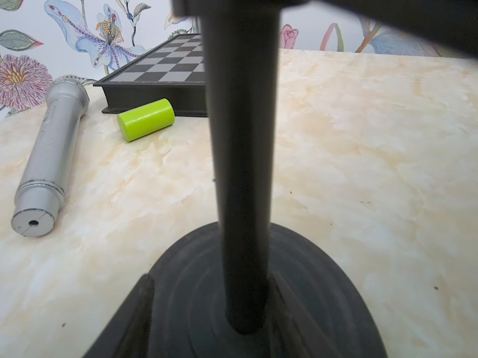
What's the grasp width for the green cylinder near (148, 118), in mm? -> 29 mm
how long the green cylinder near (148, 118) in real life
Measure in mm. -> 60 mm
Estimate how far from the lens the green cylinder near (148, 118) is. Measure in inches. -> 10.3 in
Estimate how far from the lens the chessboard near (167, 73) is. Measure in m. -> 0.333 m
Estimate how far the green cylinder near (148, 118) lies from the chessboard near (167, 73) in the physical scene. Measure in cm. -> 9.7 cm
